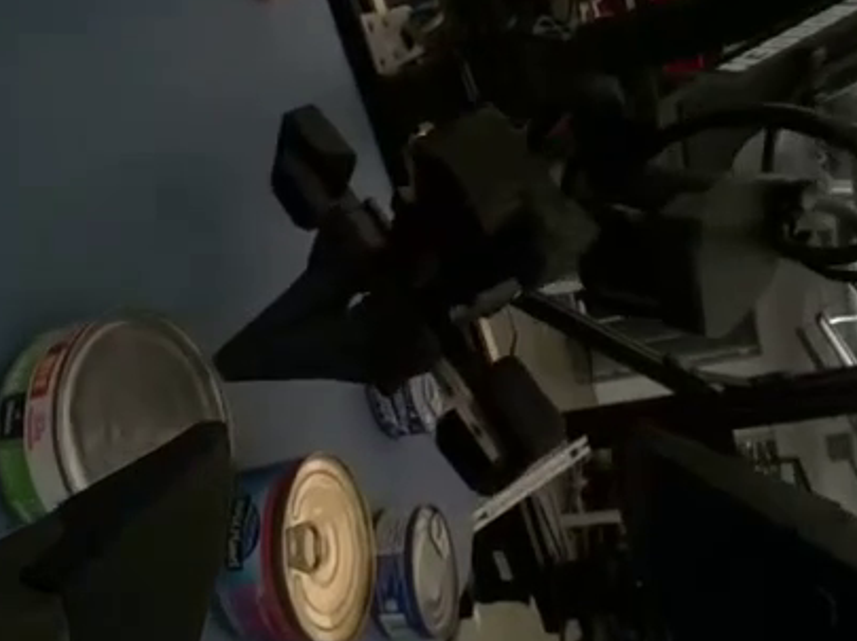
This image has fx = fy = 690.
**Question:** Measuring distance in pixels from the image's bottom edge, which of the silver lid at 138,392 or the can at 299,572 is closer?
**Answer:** the can

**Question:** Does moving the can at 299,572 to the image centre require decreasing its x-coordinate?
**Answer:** no

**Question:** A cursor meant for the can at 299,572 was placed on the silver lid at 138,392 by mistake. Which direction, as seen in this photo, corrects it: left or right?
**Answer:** right

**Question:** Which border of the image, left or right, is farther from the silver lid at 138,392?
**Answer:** right

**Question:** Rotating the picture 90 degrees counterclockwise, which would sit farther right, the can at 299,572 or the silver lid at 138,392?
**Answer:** the can

